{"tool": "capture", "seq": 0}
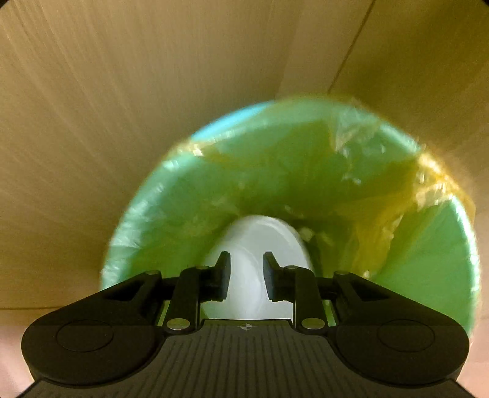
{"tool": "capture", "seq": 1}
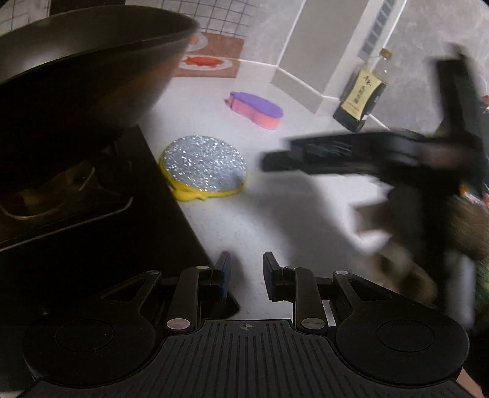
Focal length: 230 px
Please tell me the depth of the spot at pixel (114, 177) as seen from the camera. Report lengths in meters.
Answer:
About 0.222 m
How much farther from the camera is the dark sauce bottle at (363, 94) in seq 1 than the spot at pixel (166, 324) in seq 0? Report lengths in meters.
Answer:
0.456 m
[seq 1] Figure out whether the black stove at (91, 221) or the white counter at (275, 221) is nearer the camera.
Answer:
The black stove
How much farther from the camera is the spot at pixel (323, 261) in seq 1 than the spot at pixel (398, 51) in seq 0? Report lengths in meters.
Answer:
0.100 m
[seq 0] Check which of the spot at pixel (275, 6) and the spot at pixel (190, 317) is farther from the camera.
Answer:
The spot at pixel (275, 6)
